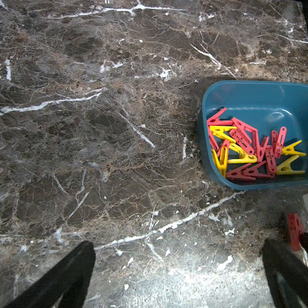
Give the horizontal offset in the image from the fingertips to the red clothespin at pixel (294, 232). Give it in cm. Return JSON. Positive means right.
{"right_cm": 20.1}

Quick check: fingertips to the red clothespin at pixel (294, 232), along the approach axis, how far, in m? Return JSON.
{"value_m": 0.139}

